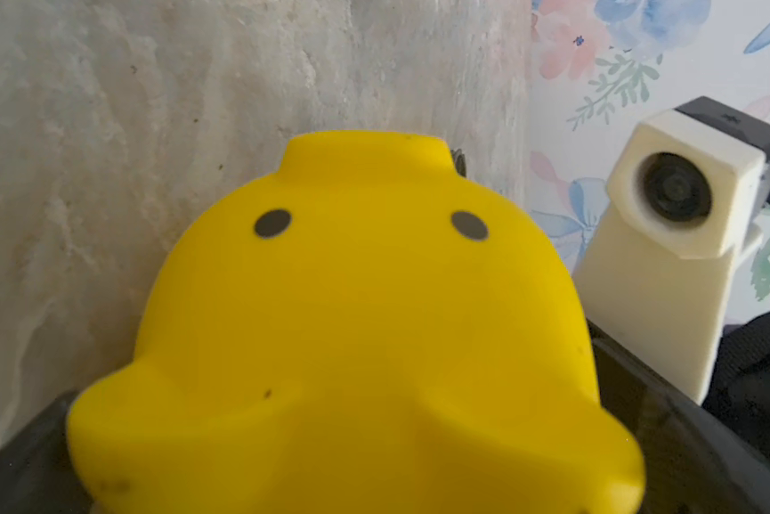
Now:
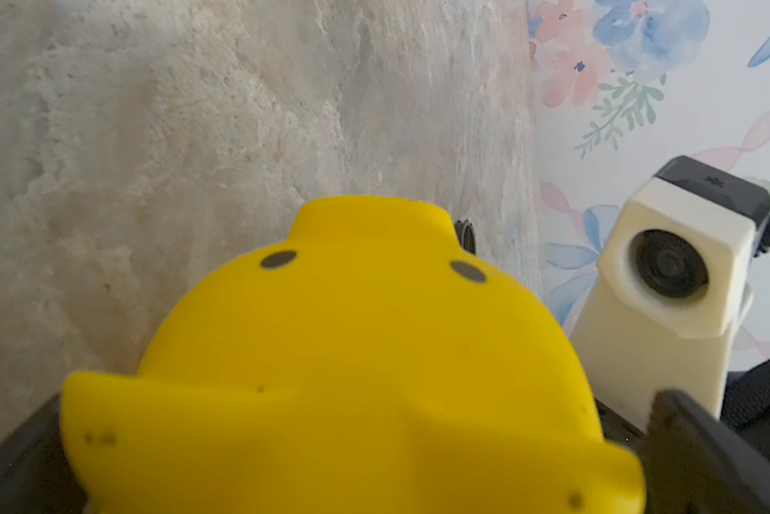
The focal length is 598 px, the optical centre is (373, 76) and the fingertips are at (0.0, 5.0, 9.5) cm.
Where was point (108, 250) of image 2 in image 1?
[136, 35]
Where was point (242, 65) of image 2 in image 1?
out of view
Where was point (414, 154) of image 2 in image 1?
[415, 69]
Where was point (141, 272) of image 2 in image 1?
[163, 67]
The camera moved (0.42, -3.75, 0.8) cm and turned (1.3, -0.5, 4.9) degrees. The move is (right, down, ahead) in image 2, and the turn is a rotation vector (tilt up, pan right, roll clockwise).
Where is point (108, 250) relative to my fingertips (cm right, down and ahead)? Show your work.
Match in image 1: (136, 35)
Lens distortion: small
With the camera's turn undone = (136, 35) rotated by (-1.3, 0.5, -4.9) degrees = (140, 69)
Parallax in y = 69 - 250 = -181 px
Pixels from centre = 69 - 76 = -7 px
Depth = (focal length × move down - pixels from centre × move ahead) / parallax = (598 × (-3.75) - (-7) × 0.8) / (-181) = (-2242.5 - (-5.6)) / (-181) = -2236.9 / (-181) = 12.4 cm
Right of the camera ≈ -5.5 cm
Down from the camera ≈ 3.4 cm
From the fingertips = (right, down, depth) - fingertips = (-5.5, 3.4, 12.4) - (0.0, 5.0, 9.5) = (-5.5, -1.6, 2.9) cm
Between the fingers? no
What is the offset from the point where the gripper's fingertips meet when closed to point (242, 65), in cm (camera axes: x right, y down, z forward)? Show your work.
Match in image 1: out of view, so can't triangulate
Depth ≈ 18.6 cm
Right of the camera = (x - centre x) × depth / focal length = (242 - 373) × 18.6 / 598 = -4.1 cm
Down from the camera = (y - centre y) × depth / focal length = (65 - 76) × 18.6 / 598 = -0.3 cm
From the fingertips = (right, down, depth) - fingertips = (-4.1, -0.3, 18.6) - (0.0, 5.0, 9.5) = (-4.1, -5.3, 9.1) cm
Between the fingers? no
